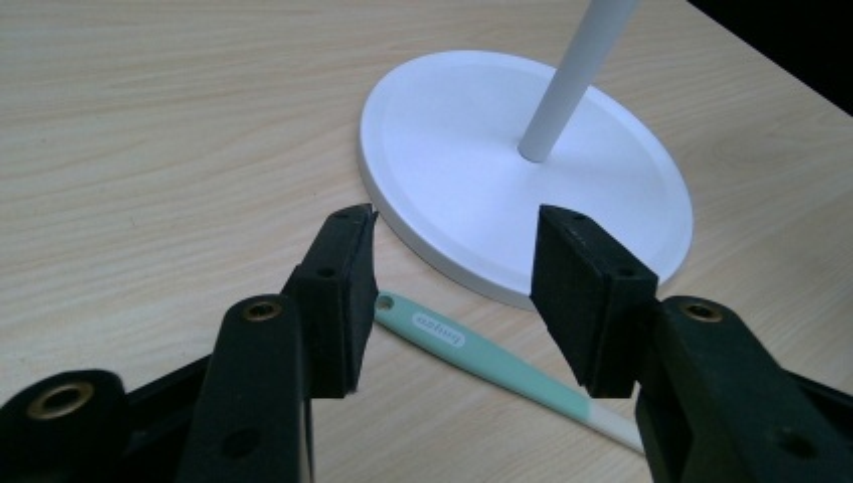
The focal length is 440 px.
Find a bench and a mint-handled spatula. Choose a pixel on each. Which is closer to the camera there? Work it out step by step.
Bench: pixel (149, 151), depth ≈ 22.0 cm
Mint-handled spatula: pixel (481, 357), depth ≈ 18.5 cm
Compare the depths: 18.5 < 22.0
Answer: mint-handled spatula
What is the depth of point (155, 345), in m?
0.168
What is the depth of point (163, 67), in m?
0.258
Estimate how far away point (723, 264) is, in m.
0.263
